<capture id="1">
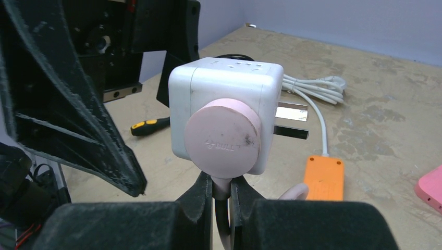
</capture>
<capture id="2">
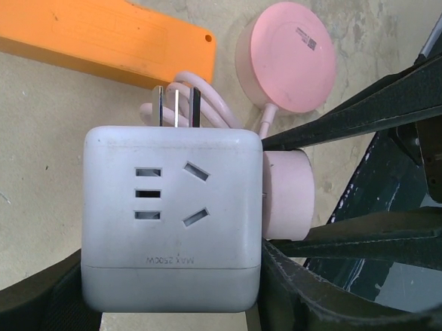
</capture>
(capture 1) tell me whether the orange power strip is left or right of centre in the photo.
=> right
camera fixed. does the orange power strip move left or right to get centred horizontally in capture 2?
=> right
